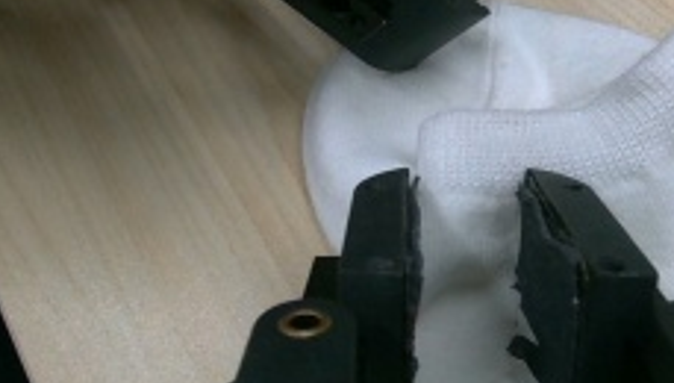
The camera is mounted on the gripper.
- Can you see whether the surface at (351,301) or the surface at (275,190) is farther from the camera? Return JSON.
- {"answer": "surface at (275,190)"}
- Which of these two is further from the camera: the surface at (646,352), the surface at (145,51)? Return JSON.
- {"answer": "surface at (145,51)"}
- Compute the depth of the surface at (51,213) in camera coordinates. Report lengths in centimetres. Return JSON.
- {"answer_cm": 14.0}
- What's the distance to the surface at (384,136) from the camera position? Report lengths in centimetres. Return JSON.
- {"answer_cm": 12.3}
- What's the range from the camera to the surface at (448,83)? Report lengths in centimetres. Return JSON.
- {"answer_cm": 12.9}
